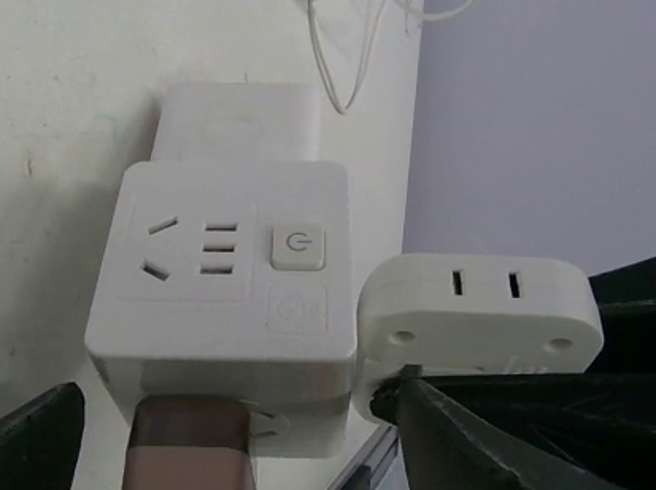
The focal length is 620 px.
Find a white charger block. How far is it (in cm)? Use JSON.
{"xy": [224, 300], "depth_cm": 13.5}
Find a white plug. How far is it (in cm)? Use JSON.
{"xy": [436, 313], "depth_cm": 13.7}
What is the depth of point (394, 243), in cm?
67.0
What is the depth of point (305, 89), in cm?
20.5
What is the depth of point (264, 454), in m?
0.163
